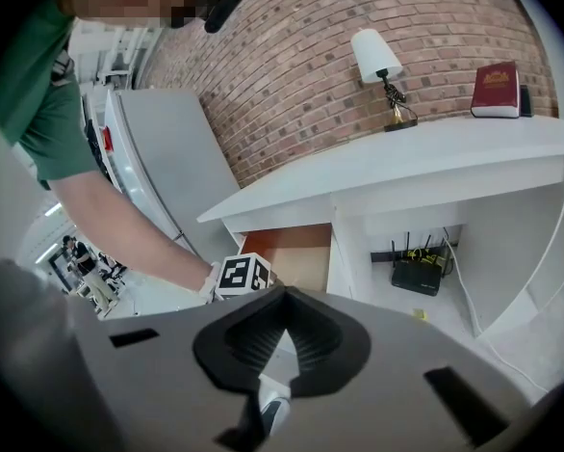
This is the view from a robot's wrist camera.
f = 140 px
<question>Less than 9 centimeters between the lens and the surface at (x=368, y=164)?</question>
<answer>No</answer>
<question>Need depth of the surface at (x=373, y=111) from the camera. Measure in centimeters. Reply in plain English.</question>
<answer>About 45.3 centimeters.</answer>
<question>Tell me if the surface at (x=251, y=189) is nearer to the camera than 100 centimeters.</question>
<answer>Yes</answer>
